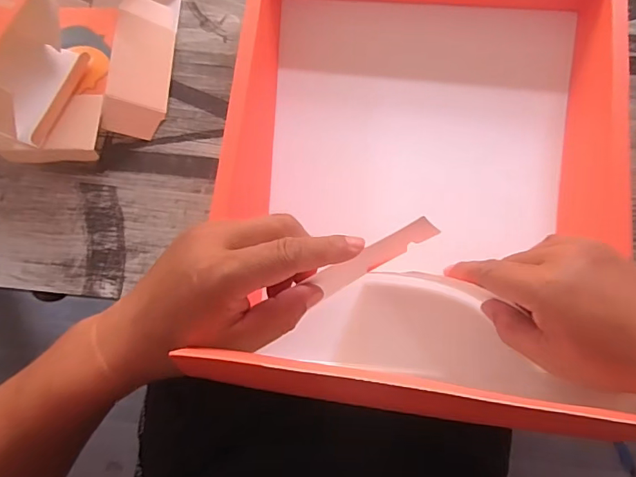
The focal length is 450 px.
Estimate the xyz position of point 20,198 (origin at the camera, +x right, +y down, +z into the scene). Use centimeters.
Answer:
(-24.6, -3.5, 40.4)

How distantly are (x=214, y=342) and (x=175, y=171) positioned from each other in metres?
0.187

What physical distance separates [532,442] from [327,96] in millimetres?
932

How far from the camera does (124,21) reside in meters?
0.398

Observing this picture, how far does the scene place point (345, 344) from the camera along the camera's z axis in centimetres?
36.1

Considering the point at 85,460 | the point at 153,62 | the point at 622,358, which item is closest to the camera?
the point at 622,358

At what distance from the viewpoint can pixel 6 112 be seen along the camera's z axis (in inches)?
14.11

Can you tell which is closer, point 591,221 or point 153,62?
point 591,221

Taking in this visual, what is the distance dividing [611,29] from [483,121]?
0.418ft

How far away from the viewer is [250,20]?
1.171 ft

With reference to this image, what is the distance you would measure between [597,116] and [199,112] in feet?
1.113

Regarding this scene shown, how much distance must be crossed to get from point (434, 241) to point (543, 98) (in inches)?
6.65

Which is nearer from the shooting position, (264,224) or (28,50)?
(264,224)

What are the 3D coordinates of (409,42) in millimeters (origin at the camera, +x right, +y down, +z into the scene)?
(92, -196, 425)

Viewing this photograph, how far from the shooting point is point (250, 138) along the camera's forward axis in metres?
0.350

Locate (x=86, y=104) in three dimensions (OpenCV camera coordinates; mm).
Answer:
(-183, -108, 374)

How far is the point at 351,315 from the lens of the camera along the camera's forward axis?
364 mm

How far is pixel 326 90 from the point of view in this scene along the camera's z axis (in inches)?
16.56

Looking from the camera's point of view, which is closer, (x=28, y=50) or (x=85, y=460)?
(x=28, y=50)

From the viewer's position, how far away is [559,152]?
374 millimetres

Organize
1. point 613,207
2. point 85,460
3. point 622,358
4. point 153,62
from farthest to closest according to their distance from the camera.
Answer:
point 85,460, point 153,62, point 613,207, point 622,358

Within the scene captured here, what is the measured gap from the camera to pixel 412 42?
425mm

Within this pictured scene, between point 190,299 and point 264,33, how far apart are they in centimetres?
23.8
